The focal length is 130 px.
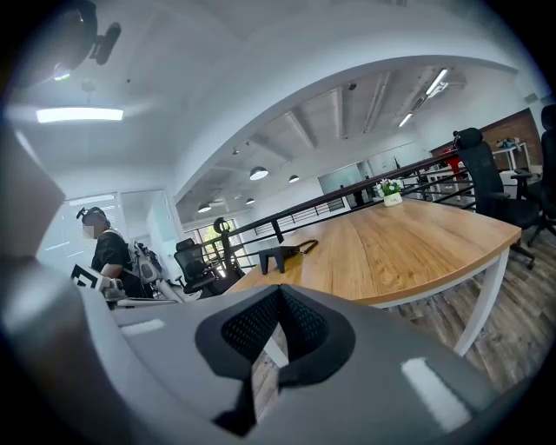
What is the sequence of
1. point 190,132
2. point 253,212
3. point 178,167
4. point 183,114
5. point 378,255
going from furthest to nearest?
1. point 253,212
2. point 178,167
3. point 190,132
4. point 183,114
5. point 378,255

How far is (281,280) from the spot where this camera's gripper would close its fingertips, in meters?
0.376

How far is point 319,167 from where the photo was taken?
5.007 m

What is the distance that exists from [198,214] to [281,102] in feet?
15.615

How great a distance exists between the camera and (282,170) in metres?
5.467

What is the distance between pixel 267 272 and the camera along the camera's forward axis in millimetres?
546

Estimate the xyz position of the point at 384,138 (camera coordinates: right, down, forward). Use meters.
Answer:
(3.851, -3.037, 3.630)

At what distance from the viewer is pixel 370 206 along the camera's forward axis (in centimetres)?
101.3

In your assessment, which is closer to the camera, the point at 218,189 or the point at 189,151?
the point at 189,151

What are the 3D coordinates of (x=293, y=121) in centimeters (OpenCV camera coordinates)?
(37.1, -281.9, 319.9)

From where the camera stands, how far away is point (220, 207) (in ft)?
17.479

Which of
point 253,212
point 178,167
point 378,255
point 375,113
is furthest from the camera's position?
point 253,212

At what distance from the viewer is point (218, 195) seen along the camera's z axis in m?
5.231

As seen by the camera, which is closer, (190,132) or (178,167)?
(190,132)

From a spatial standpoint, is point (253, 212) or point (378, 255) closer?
point (378, 255)

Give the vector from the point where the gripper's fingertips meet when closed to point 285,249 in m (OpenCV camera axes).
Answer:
(0.030, 0.073, 0.453)

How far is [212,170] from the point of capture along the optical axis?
12.811ft

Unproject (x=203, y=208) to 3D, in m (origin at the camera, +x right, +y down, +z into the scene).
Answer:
(-2.839, -0.471, 4.489)

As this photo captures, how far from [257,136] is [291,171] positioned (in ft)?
7.445

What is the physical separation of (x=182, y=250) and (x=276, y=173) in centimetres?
474.8

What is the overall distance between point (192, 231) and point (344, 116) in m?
6.475

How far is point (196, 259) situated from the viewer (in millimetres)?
2022

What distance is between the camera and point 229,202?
18.284 feet

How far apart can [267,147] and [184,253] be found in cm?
378.4

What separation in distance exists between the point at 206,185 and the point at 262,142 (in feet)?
8.713

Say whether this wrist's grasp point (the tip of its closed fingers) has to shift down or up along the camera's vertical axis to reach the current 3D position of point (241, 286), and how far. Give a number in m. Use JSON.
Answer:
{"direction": "down", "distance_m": 0.218}

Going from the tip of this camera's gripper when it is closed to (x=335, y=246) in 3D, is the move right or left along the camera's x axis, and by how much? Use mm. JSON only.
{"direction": "right", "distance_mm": 254}
